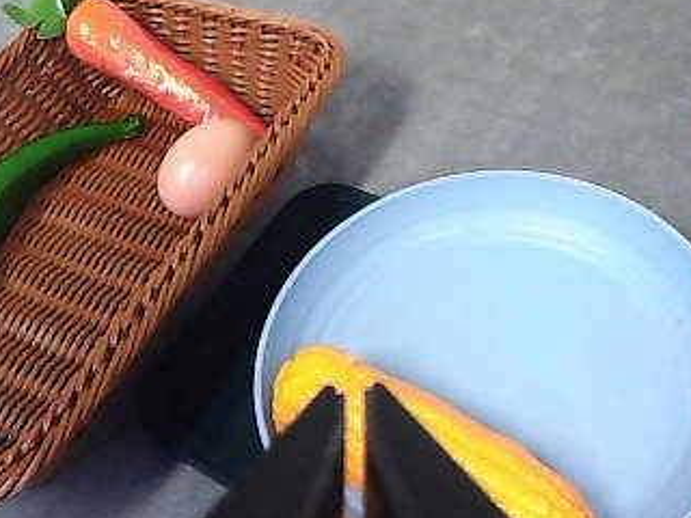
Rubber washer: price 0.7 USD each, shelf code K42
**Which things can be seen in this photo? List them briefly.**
basket, carrot, green pepper, pinkish egg, plate, corn, dark flat object, gripper

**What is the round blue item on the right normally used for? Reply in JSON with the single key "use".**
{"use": "holding or serving food"}

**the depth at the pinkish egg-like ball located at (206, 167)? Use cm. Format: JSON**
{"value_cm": 47.1}

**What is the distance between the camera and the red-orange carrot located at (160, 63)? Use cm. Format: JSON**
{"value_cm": 52.8}

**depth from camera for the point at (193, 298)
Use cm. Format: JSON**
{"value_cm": 48.4}

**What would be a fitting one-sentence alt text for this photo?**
A gripper reaches over a yellow corn cob on a blue plate, beside a brown basket of toy-like food.

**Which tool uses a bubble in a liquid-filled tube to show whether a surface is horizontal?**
A spirit level

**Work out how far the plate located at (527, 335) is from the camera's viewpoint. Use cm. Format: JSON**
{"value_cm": 43.5}

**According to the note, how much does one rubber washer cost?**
0.7 USD

